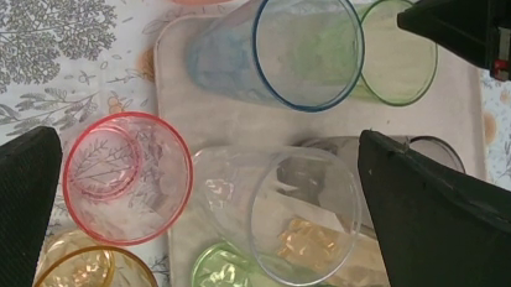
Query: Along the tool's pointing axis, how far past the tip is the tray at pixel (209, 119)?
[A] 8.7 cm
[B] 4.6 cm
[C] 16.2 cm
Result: C
